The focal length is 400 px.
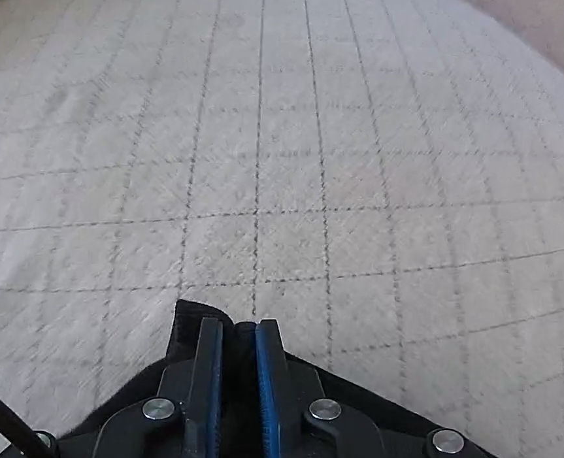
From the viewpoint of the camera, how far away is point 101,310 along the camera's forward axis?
132mm

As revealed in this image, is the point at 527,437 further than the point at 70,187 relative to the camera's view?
No

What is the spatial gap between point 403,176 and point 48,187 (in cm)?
16.1

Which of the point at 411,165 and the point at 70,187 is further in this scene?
the point at 411,165

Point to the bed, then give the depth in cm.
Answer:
[305,115], 19.4 cm

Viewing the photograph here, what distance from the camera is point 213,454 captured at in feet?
0.21

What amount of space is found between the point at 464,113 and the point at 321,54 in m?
0.09

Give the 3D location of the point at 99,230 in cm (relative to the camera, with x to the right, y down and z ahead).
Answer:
(-7.2, 0.1, 14.8)

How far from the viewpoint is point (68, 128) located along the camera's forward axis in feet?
0.57

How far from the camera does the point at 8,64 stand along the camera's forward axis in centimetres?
19.6

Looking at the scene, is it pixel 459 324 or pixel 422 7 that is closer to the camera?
pixel 459 324

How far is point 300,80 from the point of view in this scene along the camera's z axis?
8.20 inches

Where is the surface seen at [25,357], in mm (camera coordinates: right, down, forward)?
(-90, 47, 117)

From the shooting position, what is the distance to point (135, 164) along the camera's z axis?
16.6cm

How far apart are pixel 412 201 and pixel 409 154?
0.094 feet

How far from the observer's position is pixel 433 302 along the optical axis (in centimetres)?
15.1

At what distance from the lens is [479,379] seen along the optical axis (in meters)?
0.14

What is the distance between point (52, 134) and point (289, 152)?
0.378ft
